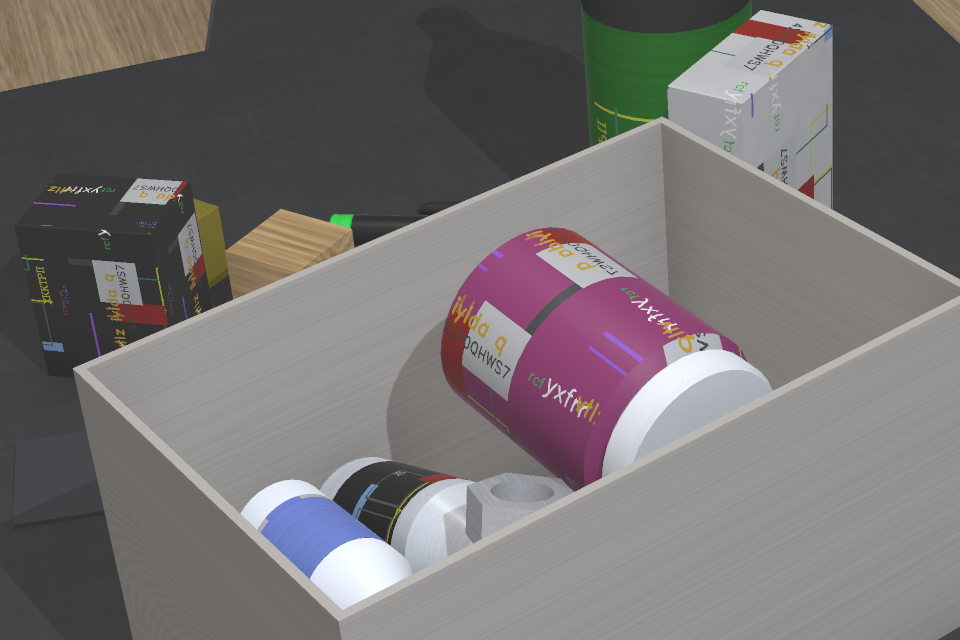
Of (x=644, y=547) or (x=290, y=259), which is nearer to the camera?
(x=644, y=547)

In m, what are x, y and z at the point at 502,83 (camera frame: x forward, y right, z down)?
(1.444, 0.014, -0.150)

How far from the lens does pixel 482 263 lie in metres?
0.920

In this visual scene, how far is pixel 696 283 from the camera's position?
105.6cm

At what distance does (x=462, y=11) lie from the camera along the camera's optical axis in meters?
1.537

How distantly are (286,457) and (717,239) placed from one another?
0.219 metres

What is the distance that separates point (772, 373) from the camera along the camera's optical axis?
1.032 m

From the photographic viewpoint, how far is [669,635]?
34.12 inches

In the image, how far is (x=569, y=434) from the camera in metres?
0.869

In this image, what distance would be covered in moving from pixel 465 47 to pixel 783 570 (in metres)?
0.673

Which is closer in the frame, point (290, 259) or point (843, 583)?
point (843, 583)

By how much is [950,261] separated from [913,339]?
36.0cm

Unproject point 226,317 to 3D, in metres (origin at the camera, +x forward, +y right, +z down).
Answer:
(0.931, -0.104, -0.001)

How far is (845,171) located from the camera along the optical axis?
1315 millimetres

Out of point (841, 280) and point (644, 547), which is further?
point (841, 280)

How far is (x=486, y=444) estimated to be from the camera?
1.050 metres

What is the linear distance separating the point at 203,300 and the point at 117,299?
5.8 centimetres
